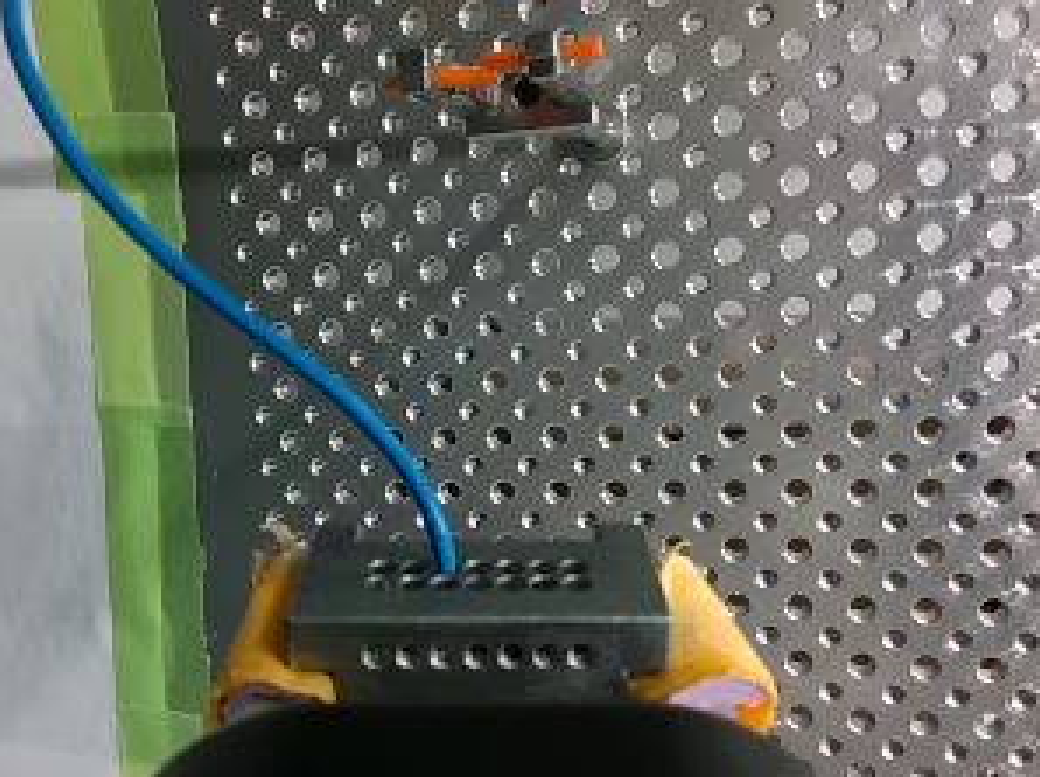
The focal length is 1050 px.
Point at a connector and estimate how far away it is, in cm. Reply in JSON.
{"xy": [477, 593], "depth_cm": 11.4}
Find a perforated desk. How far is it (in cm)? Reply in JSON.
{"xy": [852, 435], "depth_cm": 34.5}
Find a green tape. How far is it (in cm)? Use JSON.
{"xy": [134, 351], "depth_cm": 40.4}
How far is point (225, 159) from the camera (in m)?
0.38
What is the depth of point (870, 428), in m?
0.34
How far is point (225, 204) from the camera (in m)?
0.38
